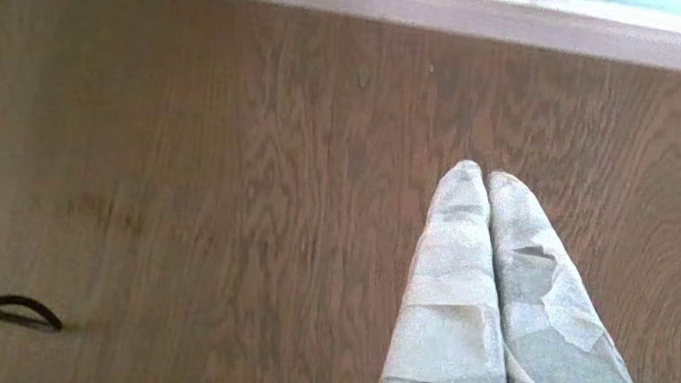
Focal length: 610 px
Query: Is point [68, 49] nearer to the camera than point [614, 287], or the other way round? Answer in a sentence.
Result: Point [614, 287] is nearer the lens.
Query: Compute the depth of point [182, 49] in camera coordinates. Answer in a sentence.
Result: I'd estimate 63.1 centimetres.
Query: Kindly provide the distance between point [421, 50] and point [68, 49]. Answer in a sentence.
Result: I get 34.9 centimetres.
Query: How far is point [142, 82] from me, looking through this camera? Answer in a sentence.
Result: Its depth is about 62.7 centimetres.
Query: Point [156, 166] is how far from the camera? Tell me briefly.
Result: Roughly 60.8 centimetres.
Query: If you measured straight from point [142, 82] to point [156, 166] with a ruler, what would you get? Answer in a sentence.
Result: My estimate is 8.6 centimetres.
Query: Please tell me the depth of point [250, 81] as seen from the camera. Tell me briefly.
Result: Roughly 61.9 centimetres.
